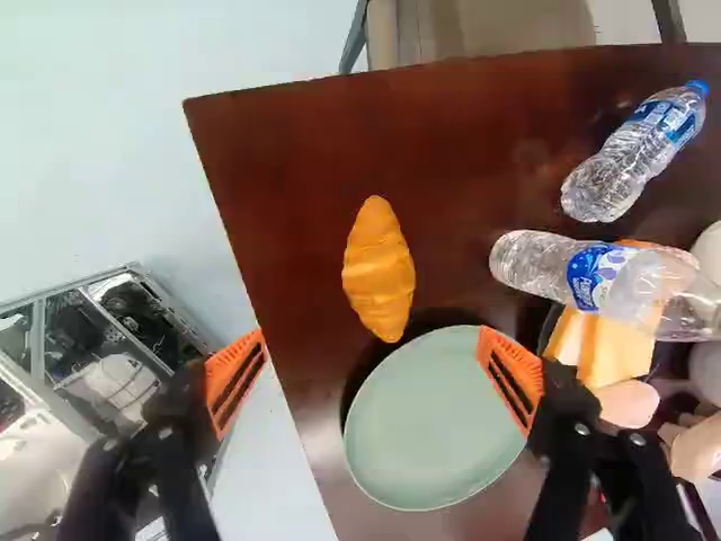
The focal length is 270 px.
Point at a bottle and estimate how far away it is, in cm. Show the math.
Location: (602, 188)
Edges: (617, 130), (660, 172)
Apparent size = sqrt((660 - 617)**2 + (172 - 130)**2) = 60 px
Physical size ~ 6.1 cm
Distance = focal length * physical size / apparent size = 270 * 6.1 / 60 = 27.4 cm
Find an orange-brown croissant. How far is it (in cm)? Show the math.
Location: (379, 273)
Edges: (369, 329), (390, 205)
Apparent size = sqrt((390 - 369)**2 + (329 - 205)**2) = 126 px
Physical size ~ 12.0 cm
Distance = focal length * physical size / apparent size = 270 * 12.0 / 126 = 25.7 cm
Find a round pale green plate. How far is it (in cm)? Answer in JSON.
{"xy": [432, 434], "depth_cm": 34.5}
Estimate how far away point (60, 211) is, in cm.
80.7
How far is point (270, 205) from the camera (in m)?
0.25
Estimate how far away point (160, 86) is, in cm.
79.7
